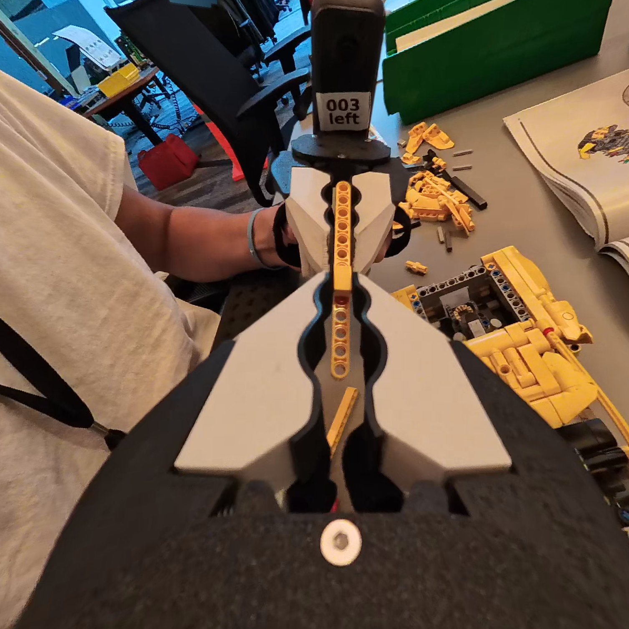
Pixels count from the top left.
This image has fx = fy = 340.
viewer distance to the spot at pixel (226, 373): 8.8cm
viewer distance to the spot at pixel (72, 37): 320.2cm
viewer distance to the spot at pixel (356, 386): 29.8cm
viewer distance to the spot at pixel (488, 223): 33.1cm
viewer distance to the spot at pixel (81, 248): 31.3cm
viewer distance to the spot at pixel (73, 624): 4.6cm
